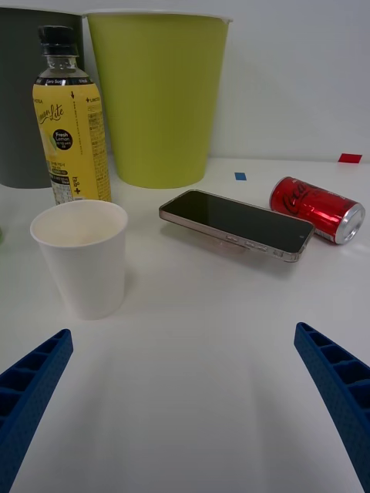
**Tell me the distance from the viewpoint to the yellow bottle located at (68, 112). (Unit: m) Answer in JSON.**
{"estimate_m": 0.277}

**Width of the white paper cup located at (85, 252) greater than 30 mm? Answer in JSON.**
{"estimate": true}

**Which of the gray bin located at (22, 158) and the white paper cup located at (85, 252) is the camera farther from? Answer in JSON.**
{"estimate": "gray bin"}

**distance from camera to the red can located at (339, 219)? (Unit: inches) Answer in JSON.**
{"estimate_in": 13.4}

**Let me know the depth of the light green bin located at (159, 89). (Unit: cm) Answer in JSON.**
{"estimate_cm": 39.8}

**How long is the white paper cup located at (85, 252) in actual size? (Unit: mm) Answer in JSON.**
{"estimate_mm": 98}

